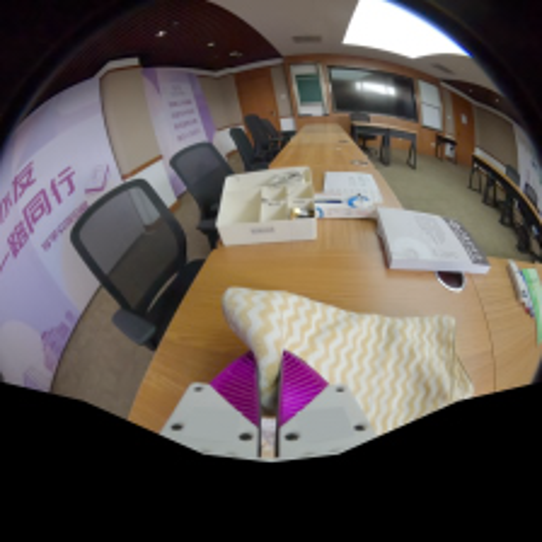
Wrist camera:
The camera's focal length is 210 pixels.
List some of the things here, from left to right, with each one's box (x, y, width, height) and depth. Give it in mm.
- black mesh office chair: [70, 179, 133, 172]; 716 mm
- black mesh office chair: [169, 143, 66, 106]; 1146 mm
- white storage box: [218, 167, 99, 80]; 456 mm
- black mesh office chair: [230, 128, 39, 44]; 1697 mm
- black mesh office chair: [244, 114, 34, 48]; 2105 mm
- black mesh office chair: [261, 119, 34, 29]; 2081 mm
- white thick book: [324, 172, 58, 31]; 615 mm
- black mesh office chair: [351, 111, 26, 41]; 3422 mm
- white thick book: [377, 208, 112, 65]; 369 mm

